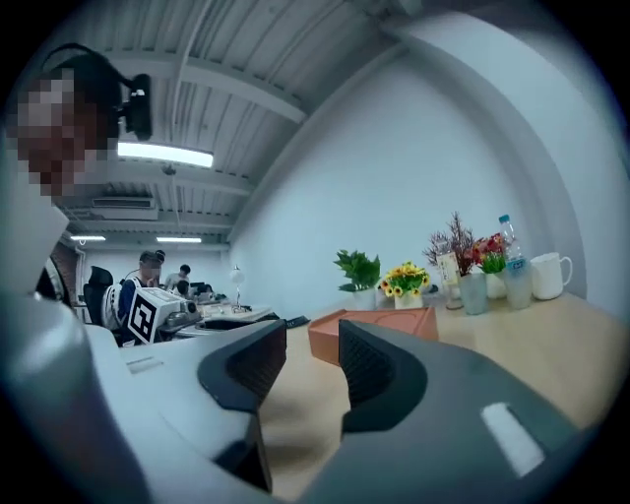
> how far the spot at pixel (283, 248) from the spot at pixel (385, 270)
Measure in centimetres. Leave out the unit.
137
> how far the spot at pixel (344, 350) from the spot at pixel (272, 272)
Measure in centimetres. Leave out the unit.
225
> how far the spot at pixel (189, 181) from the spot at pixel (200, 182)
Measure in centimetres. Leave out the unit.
19
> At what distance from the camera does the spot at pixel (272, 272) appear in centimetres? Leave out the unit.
222
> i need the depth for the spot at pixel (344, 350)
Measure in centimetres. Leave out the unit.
9
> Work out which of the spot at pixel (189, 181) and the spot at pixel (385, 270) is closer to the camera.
spot at pixel (385, 270)
